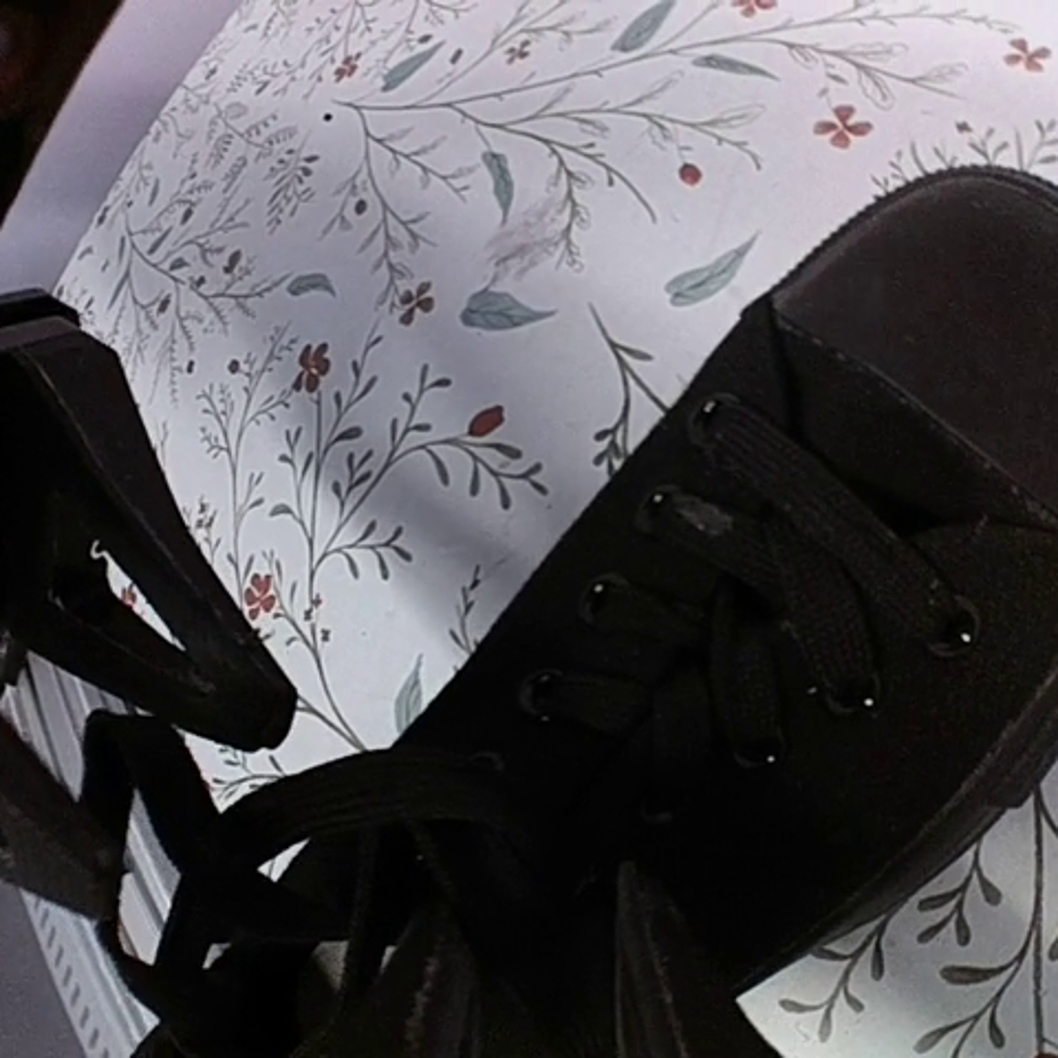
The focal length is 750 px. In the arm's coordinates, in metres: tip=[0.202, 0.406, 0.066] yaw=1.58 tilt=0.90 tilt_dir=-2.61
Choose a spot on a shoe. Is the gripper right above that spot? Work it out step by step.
Shoe: pixel (823, 633)
Spot straight below the gripper: (544, 909)
Gap right in the image ≈ 0.037 m
Gap up in the image ≈ 0.036 m
Image right, in the arm's axes = (cos(yaw), sin(yaw)) = (cos(1.58), sin(1.58)) = (-0.009, 1.000)
Image up, in the arm's axes = (-sin(yaw), cos(yaw)) = (-1.000, -0.009)
Move = gap right × image right + gap up × image up = 0.037 × (-0.009, 1.000) + 0.036 × (-1.000, -0.009) = (-0.036, 0.037) m
New position = tip + move = (0.202, 0.406) + (-0.036, 0.037) = (0.166, 0.443) m
Length of the move = √((-0.036)² + 0.037²) = 0.052 m
Lined up (within 0.02 m)? 0.052 ≥ 0.02, so no
